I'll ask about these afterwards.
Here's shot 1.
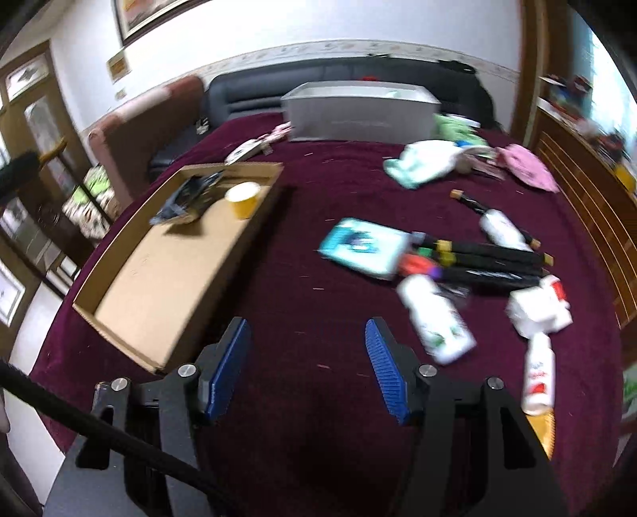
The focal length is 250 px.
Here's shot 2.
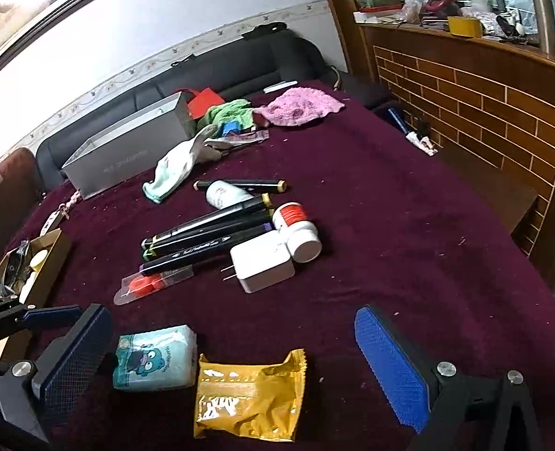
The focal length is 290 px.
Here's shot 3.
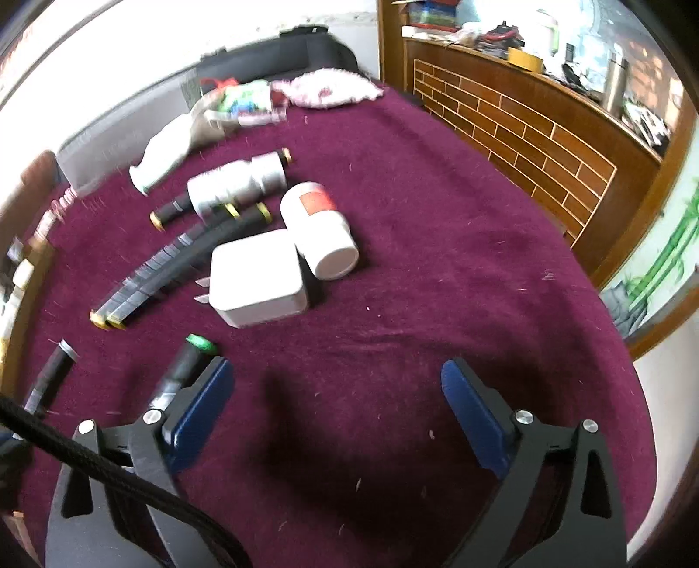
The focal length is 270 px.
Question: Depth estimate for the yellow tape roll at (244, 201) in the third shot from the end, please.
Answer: Estimated at 11.4 in.

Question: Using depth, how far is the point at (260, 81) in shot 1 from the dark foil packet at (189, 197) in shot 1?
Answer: Around 51.8 in.

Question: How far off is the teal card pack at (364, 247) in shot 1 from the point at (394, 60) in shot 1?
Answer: Just about 57.5 in.

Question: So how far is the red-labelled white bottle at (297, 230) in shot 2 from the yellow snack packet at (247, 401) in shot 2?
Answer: I get 5.9 in.

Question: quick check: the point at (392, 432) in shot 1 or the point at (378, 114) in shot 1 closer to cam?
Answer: That's the point at (392, 432) in shot 1.

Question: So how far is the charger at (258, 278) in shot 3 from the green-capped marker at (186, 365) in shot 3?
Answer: Looks like 2.4 in.

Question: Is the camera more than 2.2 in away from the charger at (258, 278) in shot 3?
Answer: yes

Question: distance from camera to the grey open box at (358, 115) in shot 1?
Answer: The camera is 14.9 in from the grey open box at (358, 115) in shot 1.

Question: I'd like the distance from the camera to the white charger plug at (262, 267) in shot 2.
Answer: 9.7 in or so.

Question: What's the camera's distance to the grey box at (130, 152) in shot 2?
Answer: Roughly 19.7 in from the viewpoint.

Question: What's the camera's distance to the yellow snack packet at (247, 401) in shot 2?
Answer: Its depth is about 6.2 in.

